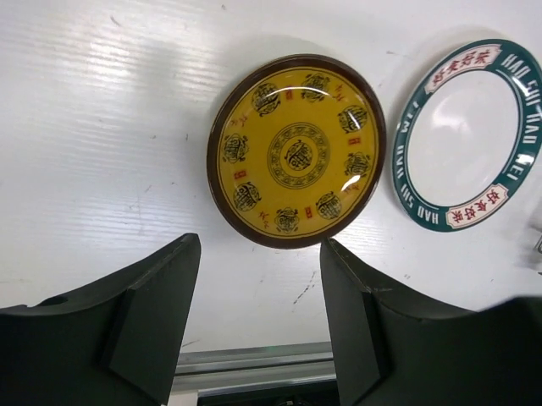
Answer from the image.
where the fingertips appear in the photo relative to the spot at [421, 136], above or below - below
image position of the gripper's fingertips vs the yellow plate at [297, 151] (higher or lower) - lower
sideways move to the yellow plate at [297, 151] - 2.6 cm to the right
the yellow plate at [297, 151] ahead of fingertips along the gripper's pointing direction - 12.1 cm
